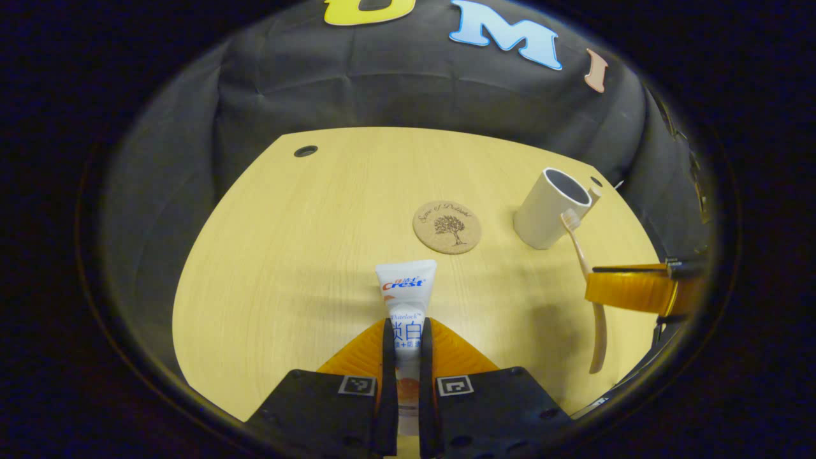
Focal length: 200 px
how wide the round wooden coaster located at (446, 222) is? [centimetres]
10.1
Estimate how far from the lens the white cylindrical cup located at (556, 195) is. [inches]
7.9
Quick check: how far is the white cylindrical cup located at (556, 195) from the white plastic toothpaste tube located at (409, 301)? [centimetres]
22.2
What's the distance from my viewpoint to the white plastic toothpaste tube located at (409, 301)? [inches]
5.5
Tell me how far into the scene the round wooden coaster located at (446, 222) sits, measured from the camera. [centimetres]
29.6
